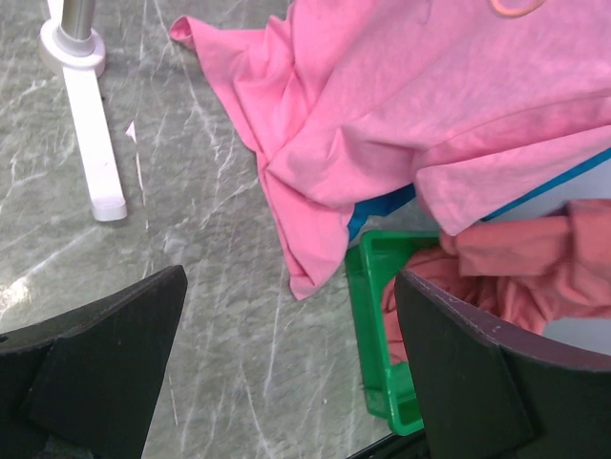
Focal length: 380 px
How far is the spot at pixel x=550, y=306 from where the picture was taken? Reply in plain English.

The distance between the lens and the spot at pixel x=550, y=306 is 0.400 m.

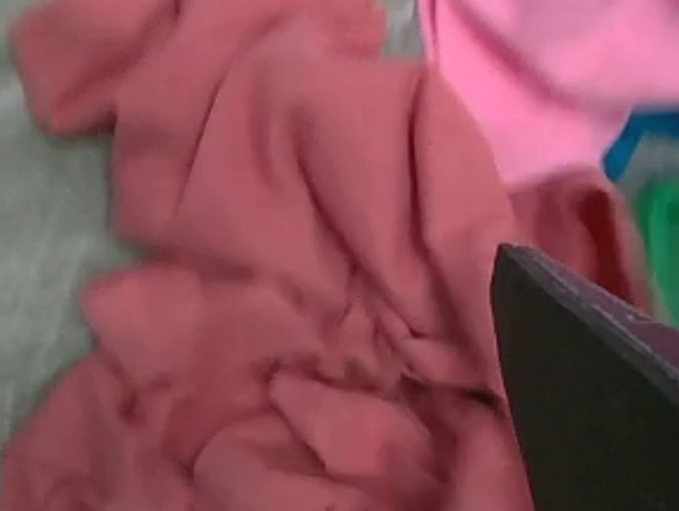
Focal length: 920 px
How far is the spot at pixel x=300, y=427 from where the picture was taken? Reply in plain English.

The distance between the lens and the spot at pixel x=300, y=427 is 0.349 m.

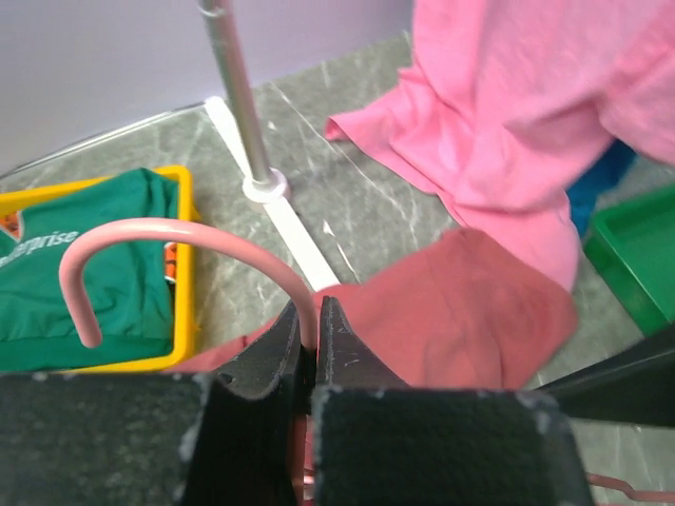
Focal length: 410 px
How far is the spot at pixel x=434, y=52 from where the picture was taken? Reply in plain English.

The distance between the lens and the spot at pixel x=434, y=52 is 0.563 m.

